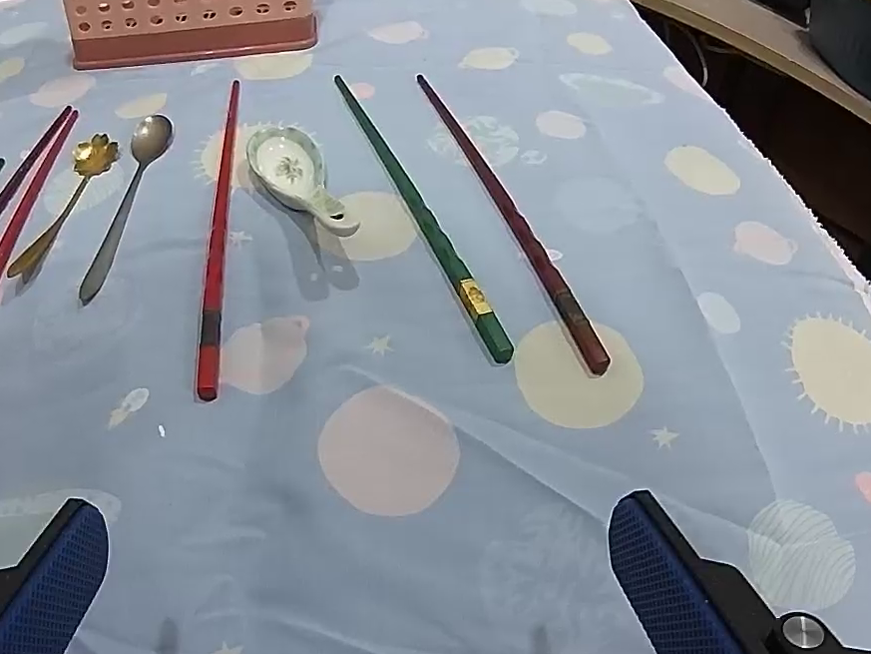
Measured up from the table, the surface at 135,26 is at 3.6 cm.
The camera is 18.5 cm above the table.
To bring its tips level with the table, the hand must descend 6.3 cm.
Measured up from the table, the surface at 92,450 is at 0.0 cm.
